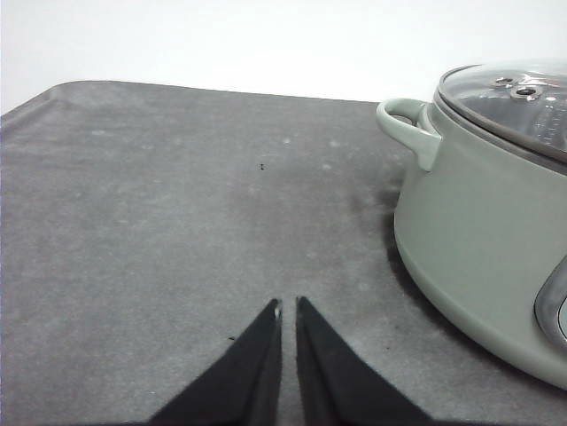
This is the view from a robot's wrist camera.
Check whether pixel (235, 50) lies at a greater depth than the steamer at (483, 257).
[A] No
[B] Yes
[B]
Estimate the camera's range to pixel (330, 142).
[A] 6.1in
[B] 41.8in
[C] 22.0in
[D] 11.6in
[C]
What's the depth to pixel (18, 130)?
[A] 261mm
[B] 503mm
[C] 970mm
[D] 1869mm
[B]
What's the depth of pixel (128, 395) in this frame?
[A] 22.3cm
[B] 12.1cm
[A]
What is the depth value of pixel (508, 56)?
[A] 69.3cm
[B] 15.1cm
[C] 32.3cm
[A]
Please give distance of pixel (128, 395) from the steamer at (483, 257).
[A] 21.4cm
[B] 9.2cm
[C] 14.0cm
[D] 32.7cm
[A]
